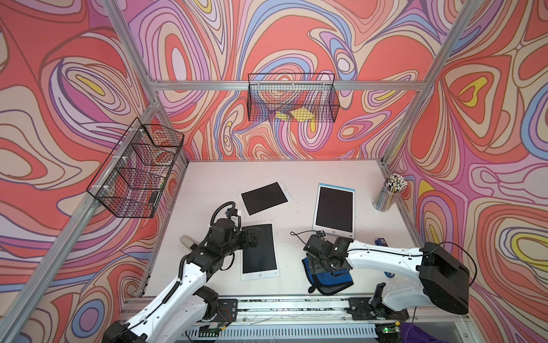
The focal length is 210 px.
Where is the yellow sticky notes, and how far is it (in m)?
(301, 114), 0.930 m
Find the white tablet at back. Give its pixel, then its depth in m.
(268, 196), 1.073 m
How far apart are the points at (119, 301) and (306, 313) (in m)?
0.669
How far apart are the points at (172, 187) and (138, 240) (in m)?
0.348
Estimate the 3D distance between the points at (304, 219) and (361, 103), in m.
0.619
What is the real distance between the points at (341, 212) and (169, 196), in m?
0.884
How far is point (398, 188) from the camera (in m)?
0.880
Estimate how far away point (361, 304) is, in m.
0.761
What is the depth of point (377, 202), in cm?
100.2
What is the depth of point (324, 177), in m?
1.162
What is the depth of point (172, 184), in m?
1.130
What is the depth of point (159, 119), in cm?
100.5
